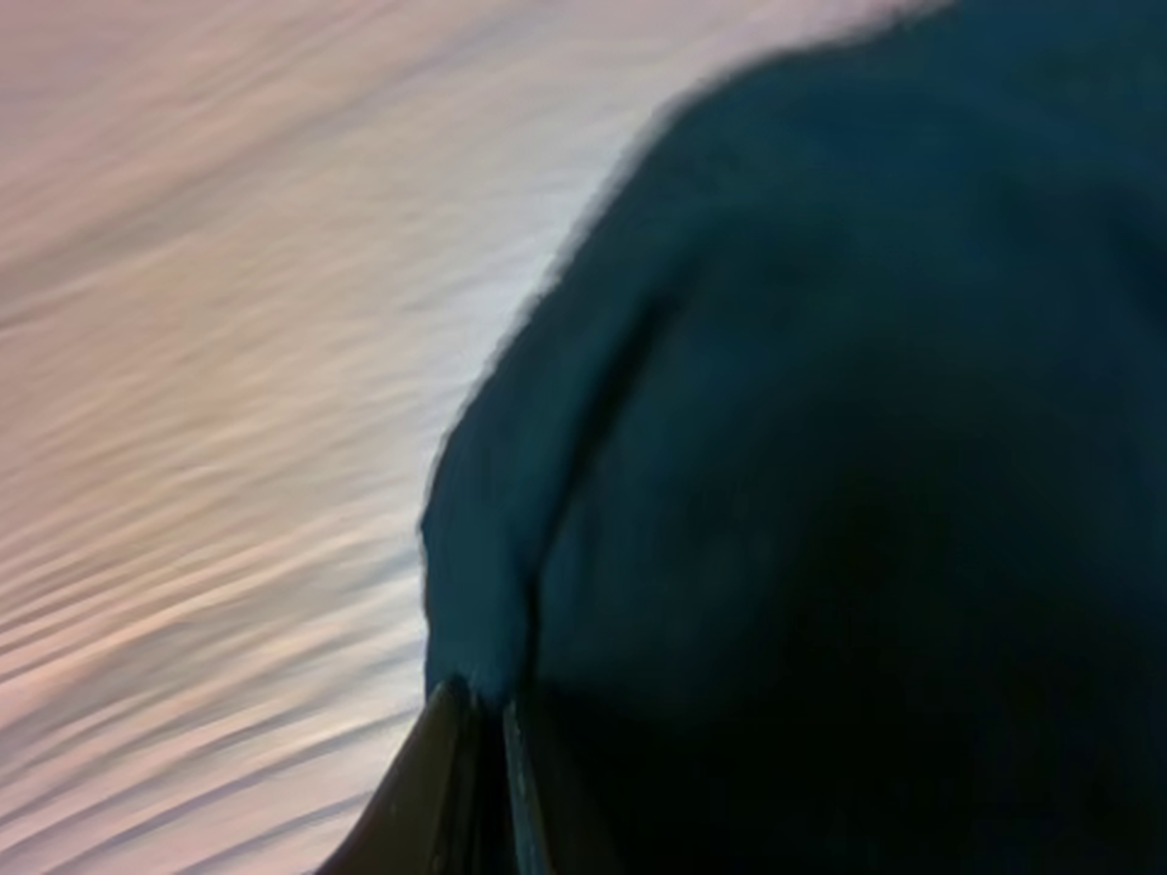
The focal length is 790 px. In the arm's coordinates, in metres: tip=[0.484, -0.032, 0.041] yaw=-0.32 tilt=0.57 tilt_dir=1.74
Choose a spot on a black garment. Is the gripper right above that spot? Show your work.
Black garment: pixel (849, 526)
Going straight down, the gripper lands at: (563, 651)
Offset right in the picture ~ 0.046 m
Offset up in the picture ~ 0.023 m
Picture right, in the arm's axes = (cos(yaw), sin(yaw)) = (cos(-0.32), sin(-0.32)) = (0.949, -0.315)
Picture up, in the arm's axes = (-sin(yaw), cos(yaw)) = (0.315, 0.949)
Move = offset right * picture right + offset up * picture up = 0.046 * (0.949, -0.315) + 0.023 * (0.315, 0.949) = (0.051, 0.007) m
New position = tip + move = (0.484, -0.032) + (0.051, 0.007) = (0.535, -0.025) m
Distance to move = sqrt(0.051**2 + 0.007**2) = 0.051 m
Lined up (within 0.02 m)? 0.051 >= 0.02, so no
